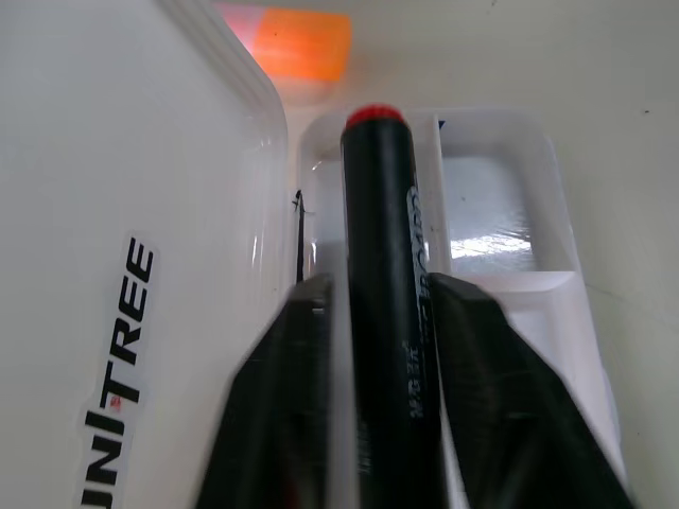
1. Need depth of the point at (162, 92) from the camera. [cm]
9.6 centimeters.
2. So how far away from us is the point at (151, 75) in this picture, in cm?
9.4 centimeters.
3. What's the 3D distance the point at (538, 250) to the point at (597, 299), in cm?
2.4 centimeters.
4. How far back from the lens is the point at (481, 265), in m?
0.140 meters.
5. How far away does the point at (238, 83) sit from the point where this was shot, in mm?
123 millimeters.
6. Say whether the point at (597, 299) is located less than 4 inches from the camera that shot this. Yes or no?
No.
